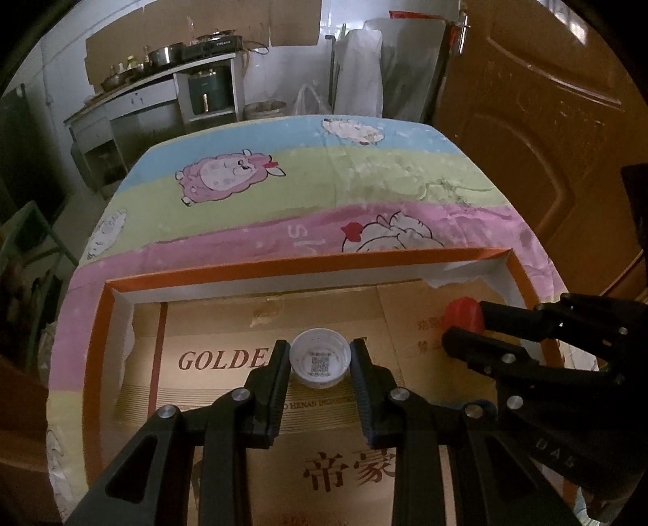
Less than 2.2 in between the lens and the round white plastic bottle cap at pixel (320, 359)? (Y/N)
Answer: N
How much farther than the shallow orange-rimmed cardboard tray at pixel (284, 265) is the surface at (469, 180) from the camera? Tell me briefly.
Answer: Approximately 5.2 in.
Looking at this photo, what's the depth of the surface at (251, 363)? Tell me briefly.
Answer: Looks like 5.2 in.
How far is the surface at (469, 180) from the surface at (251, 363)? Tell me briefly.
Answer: Looks like 13.1 in.
